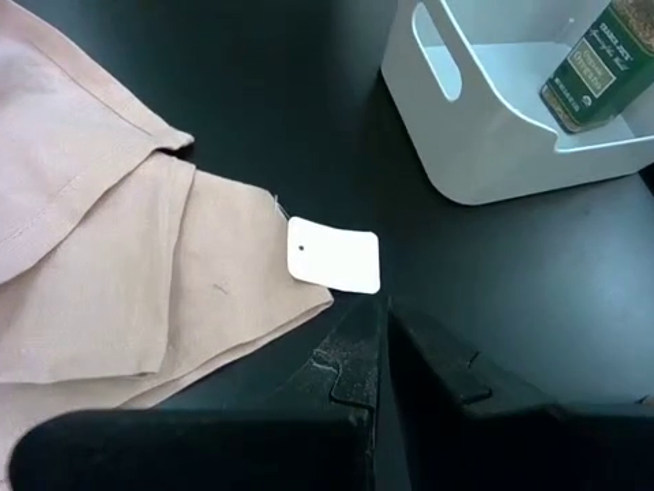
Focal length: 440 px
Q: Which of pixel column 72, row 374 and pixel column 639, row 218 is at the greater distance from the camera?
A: pixel column 639, row 218
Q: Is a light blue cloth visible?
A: no
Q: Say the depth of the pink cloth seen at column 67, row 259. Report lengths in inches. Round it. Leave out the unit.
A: 7
